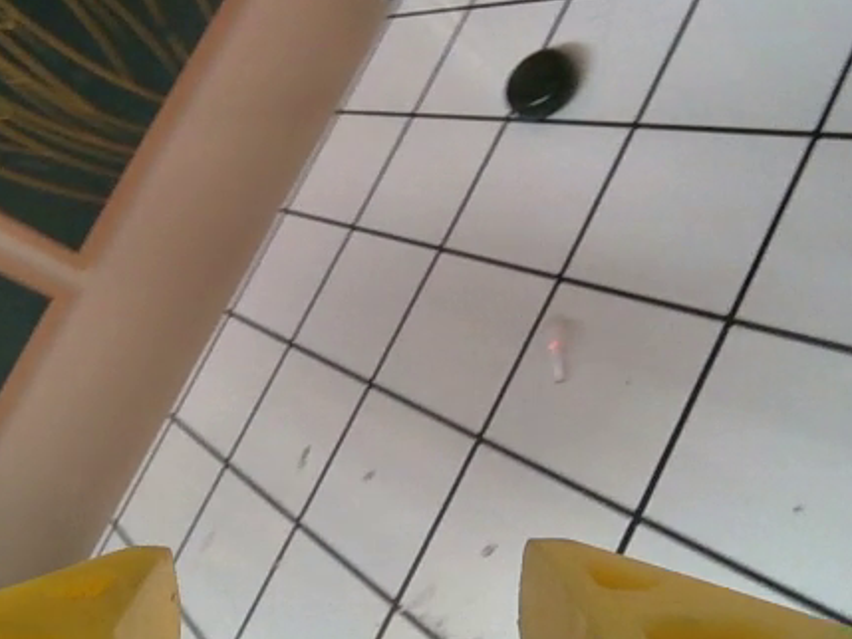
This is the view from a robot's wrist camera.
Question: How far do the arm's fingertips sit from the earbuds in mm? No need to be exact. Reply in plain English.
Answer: From the end effector fingertips to the earbuds it is 344 millimeters.

